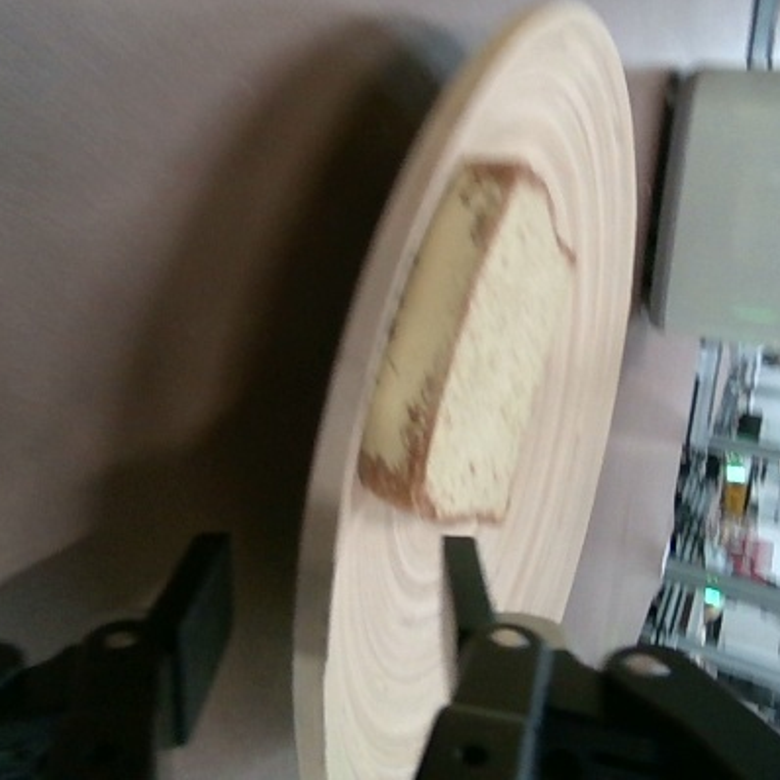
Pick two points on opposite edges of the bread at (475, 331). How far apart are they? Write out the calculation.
Real span ~ 10.0 cm
Edge pixels: (419, 514), (526, 168)
Span in pixels = sqrt((526 - 419)**2 + (514 - 168)**2) = 362 px
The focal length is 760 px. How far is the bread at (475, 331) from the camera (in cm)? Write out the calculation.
Distance from the camera = focal length * real span / span in pixels = 760 * 10.0 / 362 = 21.0 cm
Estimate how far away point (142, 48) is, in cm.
15.0
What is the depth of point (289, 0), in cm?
18.7
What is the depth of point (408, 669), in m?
0.258
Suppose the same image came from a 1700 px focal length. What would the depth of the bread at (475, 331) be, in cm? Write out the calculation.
Distance from the camera = focal length * real span / span in pixels = 1700 * 10.0 / 362 = 47.0 cm
